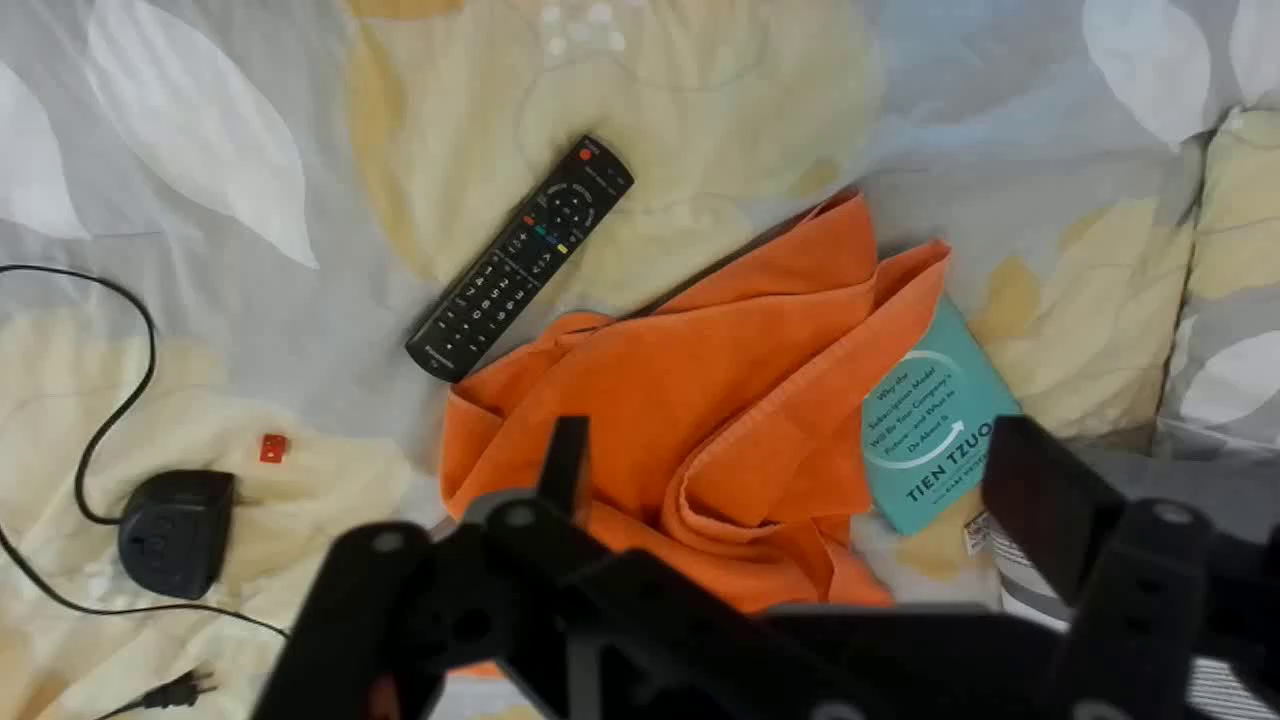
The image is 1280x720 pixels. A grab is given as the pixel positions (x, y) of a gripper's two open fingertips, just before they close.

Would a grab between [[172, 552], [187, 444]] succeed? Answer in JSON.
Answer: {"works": false, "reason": "finger_hits_object"}

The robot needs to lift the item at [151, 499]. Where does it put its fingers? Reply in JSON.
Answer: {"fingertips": [[111, 523], [245, 534]]}

